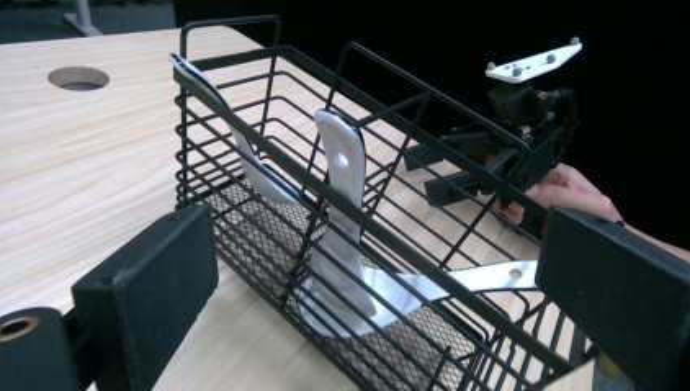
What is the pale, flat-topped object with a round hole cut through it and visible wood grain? a table
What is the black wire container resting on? a light wooden table
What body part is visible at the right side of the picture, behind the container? a person's hand and forearm
How far does the spot at (254, 229) lie from the point of view of this shot? Answer in a sentence. The spot at (254, 229) appears at a camera distance of 0.264 meters.
Depth of the white ceramic spoon at (336, 257) from the viewer? Answer in a sentence. Looking through the camera, the white ceramic spoon at (336, 257) is about 0.155 meters away.
